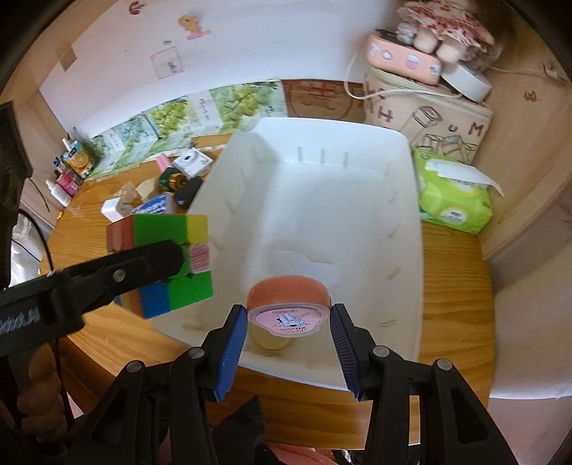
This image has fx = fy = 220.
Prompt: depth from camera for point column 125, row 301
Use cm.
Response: 9.7 cm

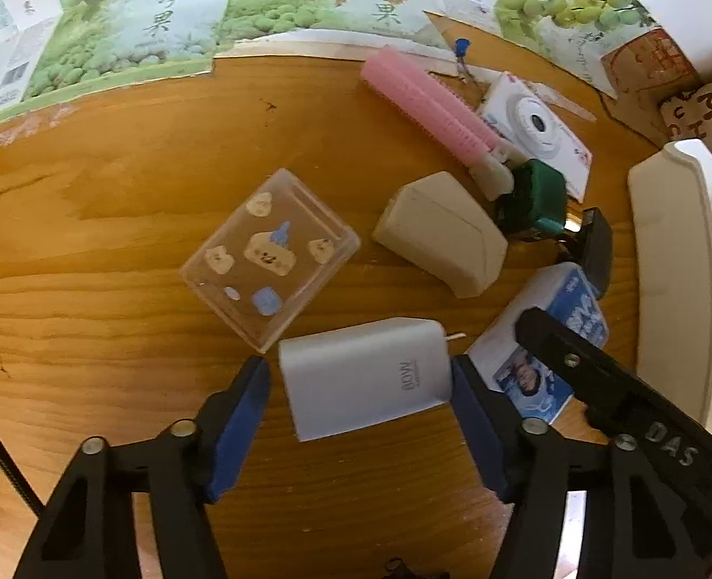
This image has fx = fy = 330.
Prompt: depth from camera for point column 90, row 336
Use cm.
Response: 12.6 cm

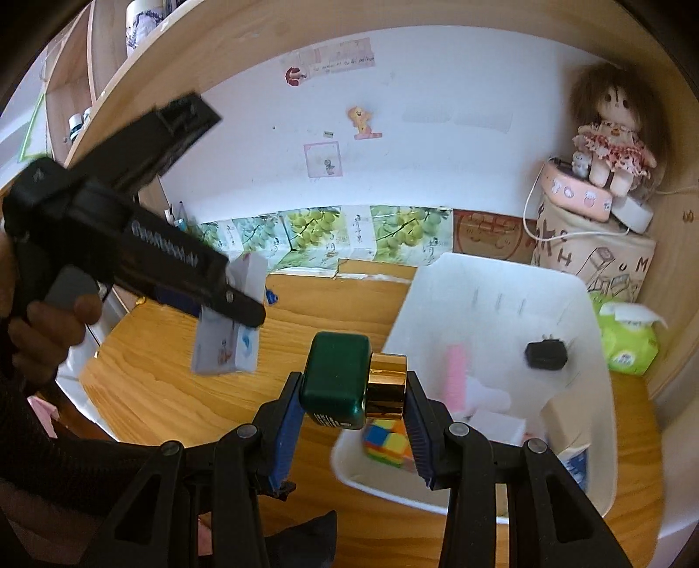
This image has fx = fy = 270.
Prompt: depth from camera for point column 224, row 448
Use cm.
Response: 6.5 cm

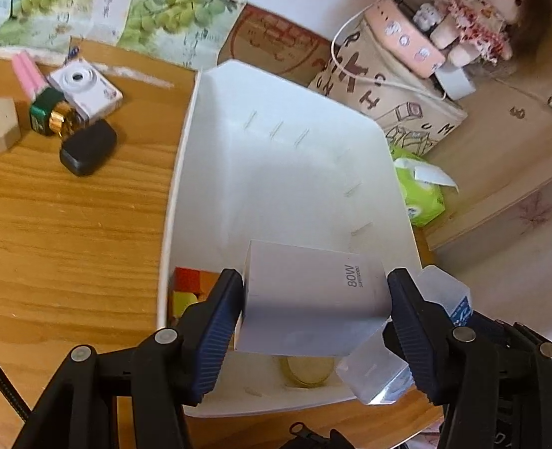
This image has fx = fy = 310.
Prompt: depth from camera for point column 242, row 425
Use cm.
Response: 22.7 cm

